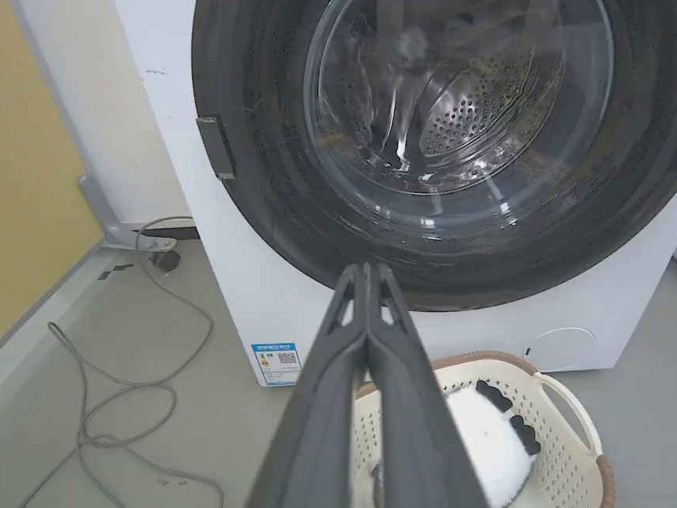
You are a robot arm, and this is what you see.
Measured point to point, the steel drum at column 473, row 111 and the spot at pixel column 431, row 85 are 5.8 cm apart.
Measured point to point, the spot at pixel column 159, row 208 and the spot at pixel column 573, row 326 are 105.3 cm apart.
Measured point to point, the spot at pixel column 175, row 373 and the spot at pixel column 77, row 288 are 45.6 cm apart.
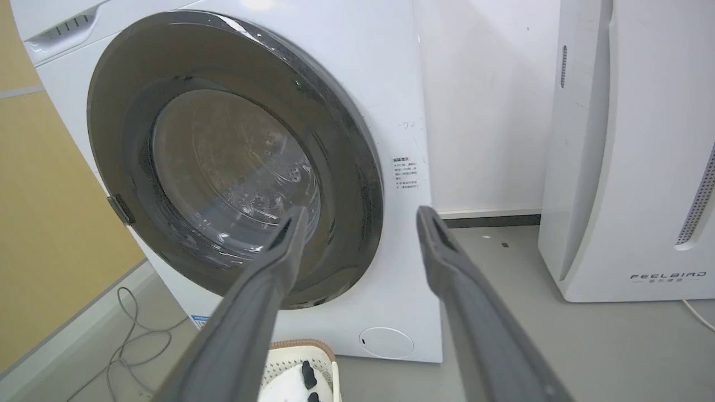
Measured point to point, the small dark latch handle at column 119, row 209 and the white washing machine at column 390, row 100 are 50.1 cm apart.
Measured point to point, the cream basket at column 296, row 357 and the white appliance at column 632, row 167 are 70.4 cm apart.
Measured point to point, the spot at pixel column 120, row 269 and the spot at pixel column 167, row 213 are 80.9 cm apart.
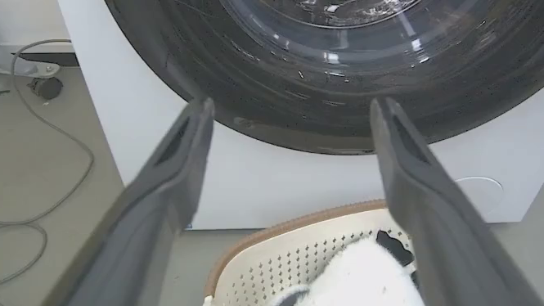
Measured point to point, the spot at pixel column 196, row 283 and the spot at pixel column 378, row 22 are 46.2 cm apart.
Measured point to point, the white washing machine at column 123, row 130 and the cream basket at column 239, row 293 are 24.7 cm apart.
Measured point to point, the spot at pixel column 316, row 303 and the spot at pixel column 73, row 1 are 42.5 cm apart.
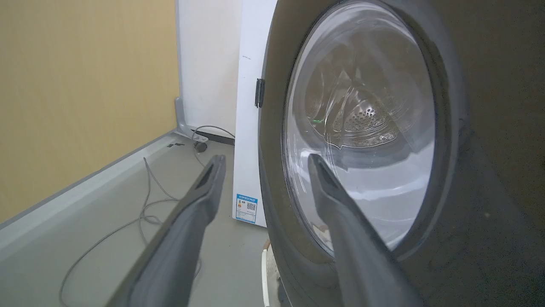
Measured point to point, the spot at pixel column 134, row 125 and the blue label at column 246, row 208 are 64.4 cm apart.
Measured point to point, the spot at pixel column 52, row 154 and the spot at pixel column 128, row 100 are 32.4 cm apart.
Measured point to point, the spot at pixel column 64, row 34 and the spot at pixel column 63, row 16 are 5.0 cm apart.
